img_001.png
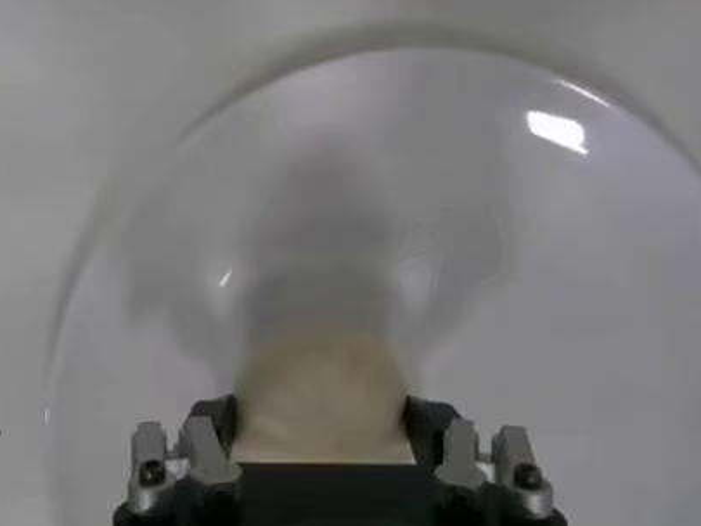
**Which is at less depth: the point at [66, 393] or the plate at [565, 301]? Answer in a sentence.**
In the comparison between the point at [66, 393] and the plate at [565, 301], the closer to the camera is the point at [66, 393].

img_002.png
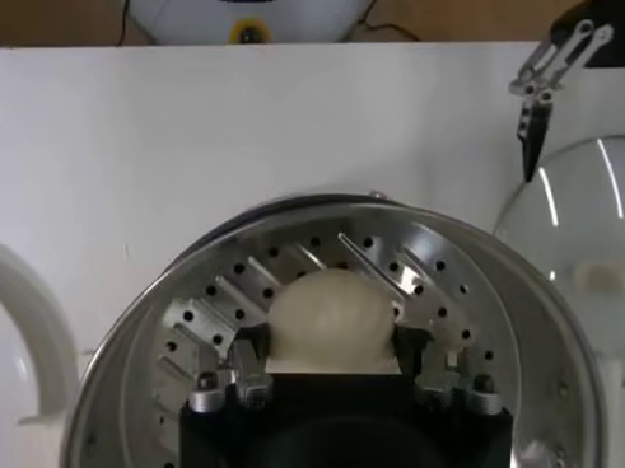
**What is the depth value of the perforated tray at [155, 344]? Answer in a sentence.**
From the look of it, the perforated tray at [155, 344] is 26.1 cm from the camera.

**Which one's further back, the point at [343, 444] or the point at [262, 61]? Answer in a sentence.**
Depth comparison of the point at [343, 444] and the point at [262, 61]: the farther is the point at [262, 61].

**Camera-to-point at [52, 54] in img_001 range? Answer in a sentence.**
From the lens, the point at [52, 54] in img_001 is about 23.7 cm away.

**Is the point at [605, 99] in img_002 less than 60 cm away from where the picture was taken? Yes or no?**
Yes

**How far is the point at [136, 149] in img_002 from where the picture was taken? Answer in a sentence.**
The estimated depth of the point at [136, 149] in img_002 from the camera is 39.1 cm.

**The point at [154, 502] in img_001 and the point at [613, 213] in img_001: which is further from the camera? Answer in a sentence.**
From the camera's viewpoint, the farther of the point at [154, 502] in img_001 and the point at [613, 213] in img_001 is the point at [613, 213] in img_001.

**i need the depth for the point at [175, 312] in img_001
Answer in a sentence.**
The point at [175, 312] in img_001 appears at a camera distance of 23.2 cm.

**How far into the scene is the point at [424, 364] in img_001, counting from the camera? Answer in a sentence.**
Measured from the camera, the point at [424, 364] in img_001 is 25.7 cm away.

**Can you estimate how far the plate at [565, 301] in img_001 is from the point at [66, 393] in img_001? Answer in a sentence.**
In the real scene, the point at [66, 393] in img_001 and the plate at [565, 301] in img_001 are separated by 22.0 cm, point to point.

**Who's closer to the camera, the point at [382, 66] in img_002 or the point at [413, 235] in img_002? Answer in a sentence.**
Comparing the point at [382, 66] in img_002 and the point at [413, 235] in img_002, the smaller distance from the camera belongs to the point at [413, 235] in img_002.

